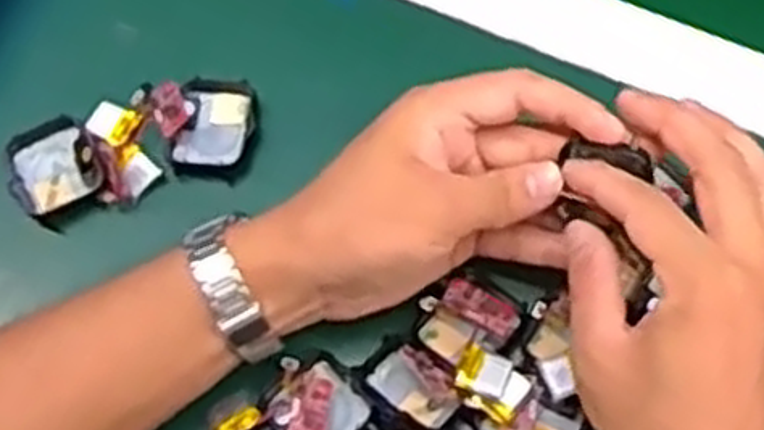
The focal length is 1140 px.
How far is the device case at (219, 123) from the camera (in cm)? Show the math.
Endpoints: (215, 80), (215, 178)
True size ≈ 4.4 cm
Size in pixels = 178 - 80 = 98 px
Distance = focal length * true size / size in pixels = 1140 * 4.4 / 98 = 51.2 cm
